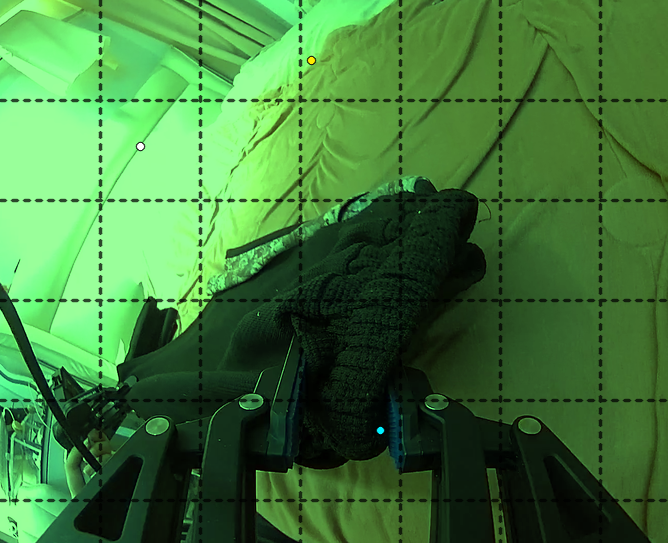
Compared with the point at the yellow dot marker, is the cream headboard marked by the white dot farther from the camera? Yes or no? Yes
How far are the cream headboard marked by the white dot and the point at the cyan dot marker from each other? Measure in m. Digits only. 1.405
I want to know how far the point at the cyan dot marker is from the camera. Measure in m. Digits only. 0.091
